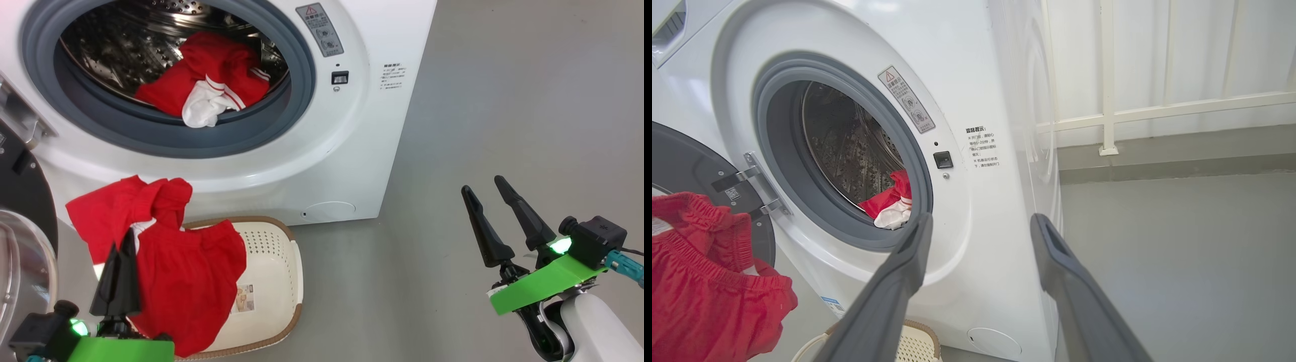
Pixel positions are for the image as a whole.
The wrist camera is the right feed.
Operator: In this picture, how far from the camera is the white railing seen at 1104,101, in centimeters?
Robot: I'd estimate 91.3 centimeters.
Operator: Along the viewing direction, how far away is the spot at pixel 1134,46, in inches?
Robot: 32.2 inches from the camera.
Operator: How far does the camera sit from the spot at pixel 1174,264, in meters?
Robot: The camera is 0.610 meters from the spot at pixel 1174,264.
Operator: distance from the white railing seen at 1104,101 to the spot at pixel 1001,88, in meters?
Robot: Just about 0.849 meters.
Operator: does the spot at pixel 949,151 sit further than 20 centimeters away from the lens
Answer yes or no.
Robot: yes
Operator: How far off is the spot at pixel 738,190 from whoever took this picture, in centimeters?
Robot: Maybe 43.5 centimeters.
